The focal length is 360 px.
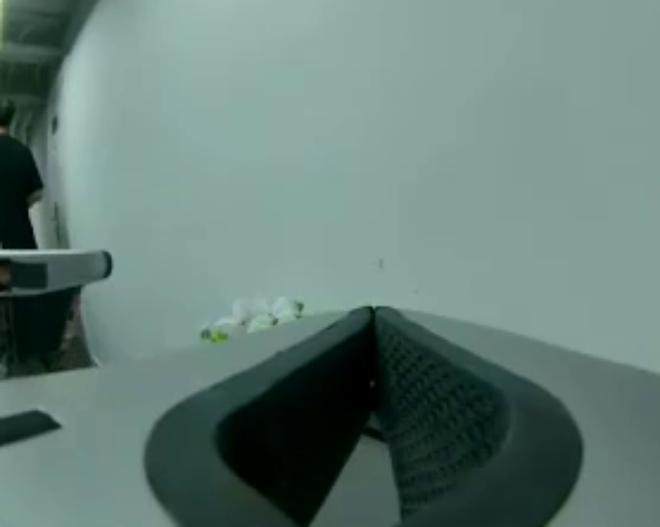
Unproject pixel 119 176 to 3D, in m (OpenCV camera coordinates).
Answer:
(-0.808, -0.281, 1.275)

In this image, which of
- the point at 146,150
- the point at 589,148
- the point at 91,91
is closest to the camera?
the point at 589,148

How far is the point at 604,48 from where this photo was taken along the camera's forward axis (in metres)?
0.246

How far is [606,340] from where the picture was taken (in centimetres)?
33.4

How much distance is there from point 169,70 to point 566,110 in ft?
3.213

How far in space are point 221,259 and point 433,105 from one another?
592 millimetres

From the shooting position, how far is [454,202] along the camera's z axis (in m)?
0.411

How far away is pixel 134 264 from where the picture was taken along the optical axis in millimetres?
1296

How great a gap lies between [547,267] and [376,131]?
0.277 metres

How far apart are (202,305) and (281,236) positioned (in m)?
0.404

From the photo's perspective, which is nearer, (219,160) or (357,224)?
(357,224)

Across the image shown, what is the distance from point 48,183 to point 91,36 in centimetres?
176.6

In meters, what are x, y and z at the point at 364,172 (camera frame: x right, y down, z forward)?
(0.047, -0.126, 0.491)

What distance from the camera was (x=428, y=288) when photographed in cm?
46.8

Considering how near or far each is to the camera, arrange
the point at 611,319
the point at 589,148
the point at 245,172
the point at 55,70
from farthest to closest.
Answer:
the point at 55,70 > the point at 245,172 > the point at 611,319 > the point at 589,148

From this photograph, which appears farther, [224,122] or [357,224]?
[224,122]

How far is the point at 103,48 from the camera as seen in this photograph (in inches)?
52.04

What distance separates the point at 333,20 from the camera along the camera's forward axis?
45.8 cm

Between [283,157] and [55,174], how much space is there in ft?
9.029

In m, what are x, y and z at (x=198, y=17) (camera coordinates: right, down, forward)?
(-0.351, -0.575, 0.727)

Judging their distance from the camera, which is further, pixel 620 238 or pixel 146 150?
pixel 146 150

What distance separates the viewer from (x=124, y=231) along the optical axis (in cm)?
132.4

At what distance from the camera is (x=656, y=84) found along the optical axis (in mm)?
226
